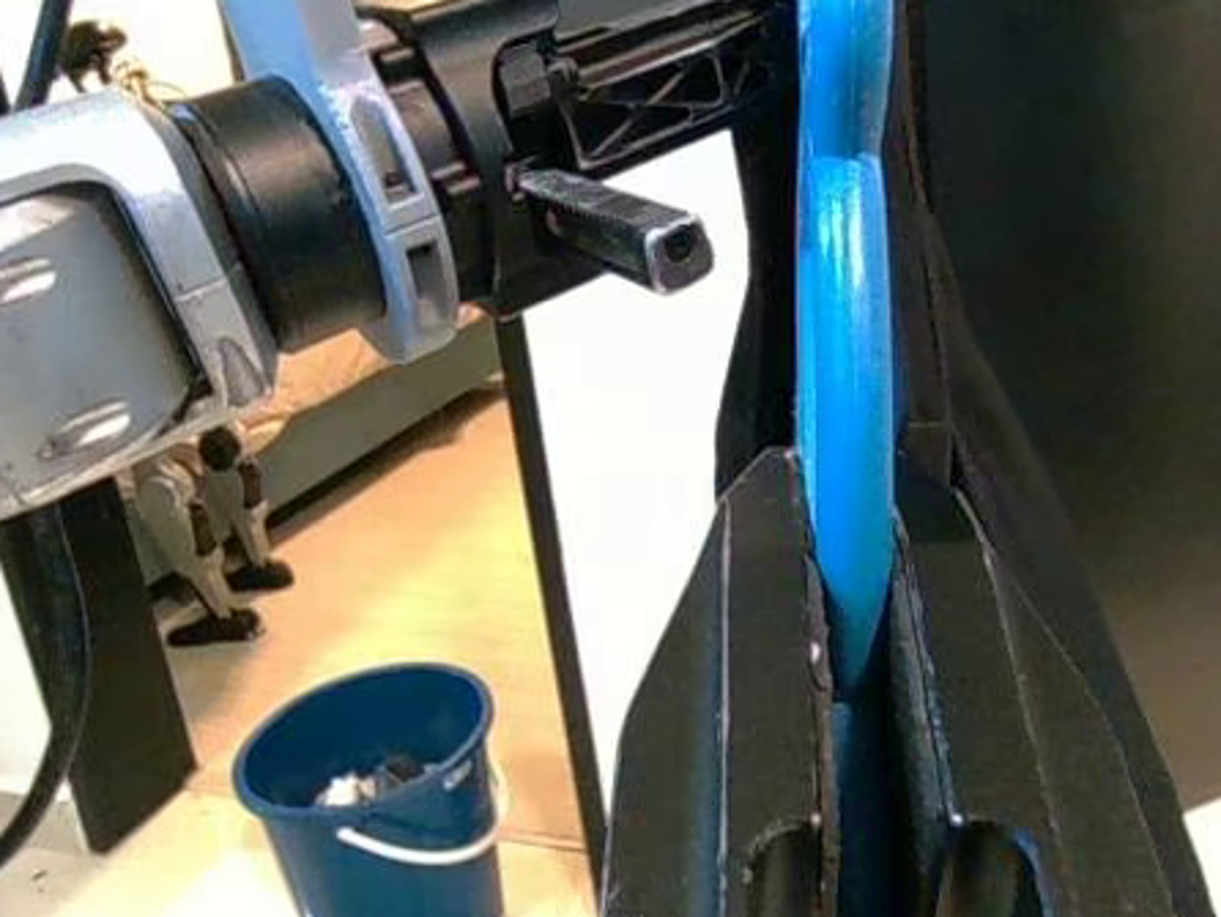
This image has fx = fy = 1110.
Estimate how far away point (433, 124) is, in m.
0.200
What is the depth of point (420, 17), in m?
0.202
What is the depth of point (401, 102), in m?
0.200
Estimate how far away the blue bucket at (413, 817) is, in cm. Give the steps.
True size ~ 21.0 cm
Edges: (284, 878), (490, 782)
Size in the image = sqrt((490 - 284)**2 + (878 - 782)**2) = 227 px
Distance from the camera = focal length * true size / size in the image = 1110 * 21.0 / 227 = 102.7 cm
